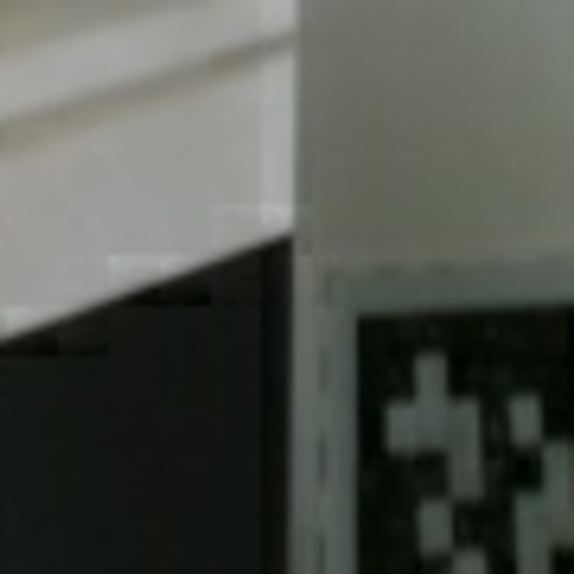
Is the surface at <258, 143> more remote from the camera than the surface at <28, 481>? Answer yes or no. No
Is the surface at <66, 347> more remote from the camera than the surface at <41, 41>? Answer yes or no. Yes
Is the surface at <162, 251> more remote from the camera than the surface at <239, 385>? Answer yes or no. No
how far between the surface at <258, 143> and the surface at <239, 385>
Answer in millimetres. 57
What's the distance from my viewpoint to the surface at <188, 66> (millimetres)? 184
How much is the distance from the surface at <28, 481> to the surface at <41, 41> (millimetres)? 80
